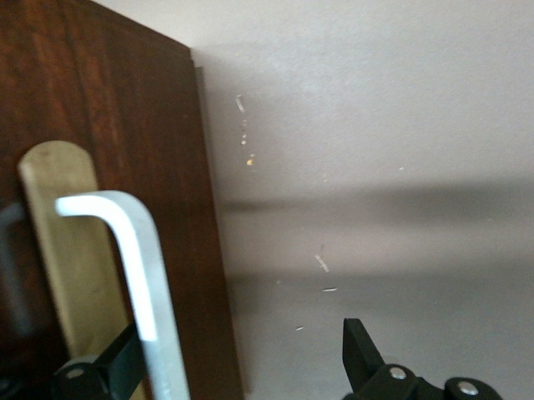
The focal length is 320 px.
[INFO] sensor-to-smooth white handle @ (127,216) distance: 11.4 centimeters
[INFO] the smooth white handle @ (127,216) left-right relation to gripper: left
